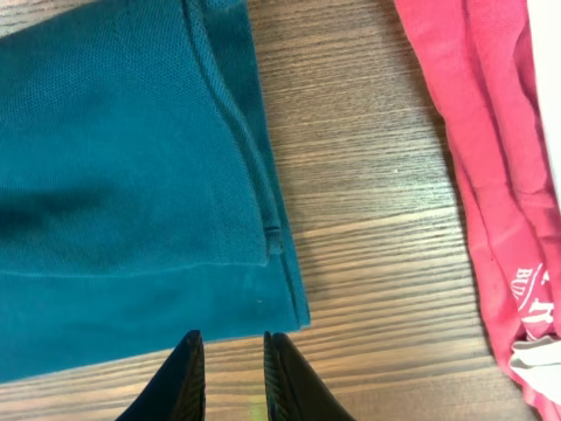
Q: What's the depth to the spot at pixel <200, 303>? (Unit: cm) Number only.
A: 21.3
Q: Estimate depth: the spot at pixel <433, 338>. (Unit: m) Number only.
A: 0.255
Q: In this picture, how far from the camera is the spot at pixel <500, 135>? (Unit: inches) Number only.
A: 6.3
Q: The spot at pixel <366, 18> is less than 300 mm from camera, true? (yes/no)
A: yes
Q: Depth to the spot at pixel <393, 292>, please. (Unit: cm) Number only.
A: 23.0
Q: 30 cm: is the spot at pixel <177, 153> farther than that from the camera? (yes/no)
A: no
